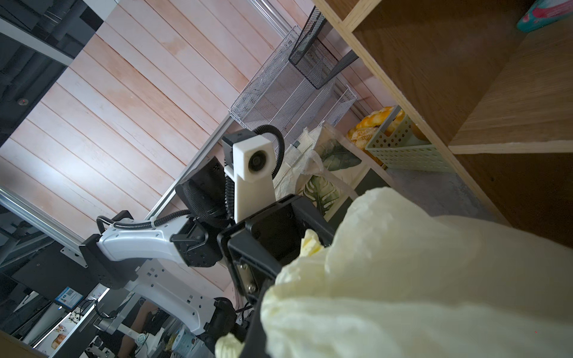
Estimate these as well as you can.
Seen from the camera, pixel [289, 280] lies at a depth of 2.9 inches.
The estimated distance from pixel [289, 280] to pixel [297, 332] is 0.6 inches.
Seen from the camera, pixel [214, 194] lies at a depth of 9.8 inches.
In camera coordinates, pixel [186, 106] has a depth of 28.8 inches.
